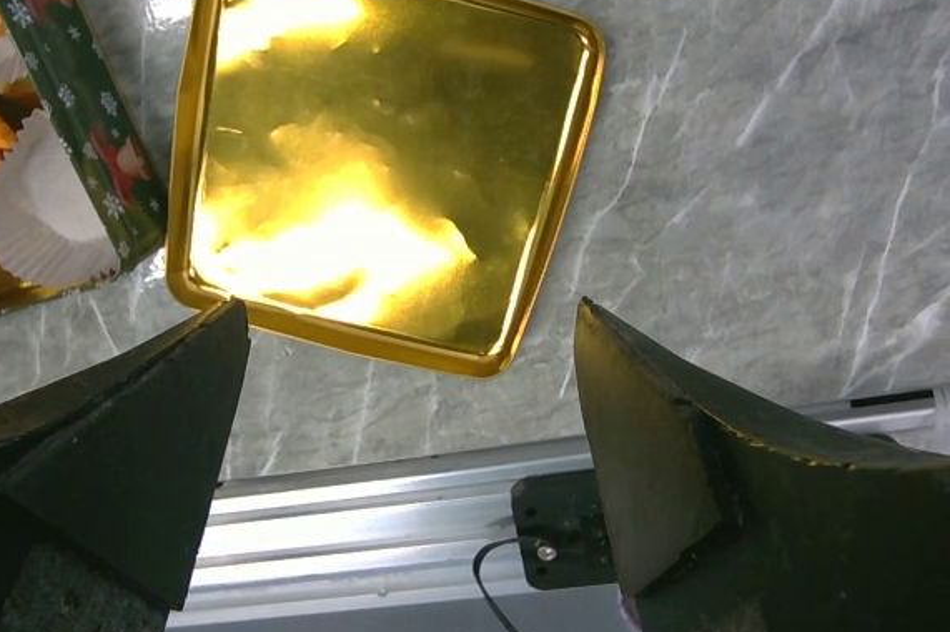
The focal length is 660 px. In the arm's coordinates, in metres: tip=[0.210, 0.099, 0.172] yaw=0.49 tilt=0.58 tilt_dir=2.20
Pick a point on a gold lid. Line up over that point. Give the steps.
Gold lid: pixel (386, 117)
Going straight down, the gripper lands at: (453, 173)
Gap right in the image ≈ -0.030 m
Gap up in the image ≈ 0.026 m
Image right, in the arm's axes = (cos(yaw), sin(yaw)) = (cos(0.49), sin(0.49)) = (0.882, 0.471)
Image up, in the arm's axes = (-sin(yaw), cos(yaw)) = (-0.471, 0.882)
Move = gap right × image right + gap up × image up = -0.030 × (0.882, 0.471) + 0.026 × (-0.471, 0.882) = (-0.039, 0.009) m
New position = tip + move = (0.210, 0.099) + (-0.039, 0.009) = (0.171, 0.108) m
Distance to move = √((-0.039)² + 0.009²) = 0.040 m
Lined up before the move (within 0.02 m)? 0.040 ≥ 0.02, so no
